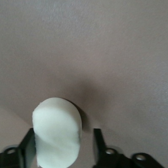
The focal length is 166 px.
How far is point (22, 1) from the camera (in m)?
0.16
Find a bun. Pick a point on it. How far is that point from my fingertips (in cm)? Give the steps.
Where the fingertips would meet: pixel (64, 143), depth ≈ 16.4 cm
Bun: pixel (57, 134), depth ≈ 14.0 cm
Ahead = object depth - fingertip depth = 14.0 - 16.4 = -2.4 cm
Right of the fingertips ≈ -0.4 cm
Down from the fingertips ≈ -1.6 cm
Straight-line distance = √(ahead² + right² + down²) = √((-2.4)² + (-0.4)² + (-1.6)²) = 2.9 cm
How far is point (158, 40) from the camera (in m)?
0.15
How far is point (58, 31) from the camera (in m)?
0.16
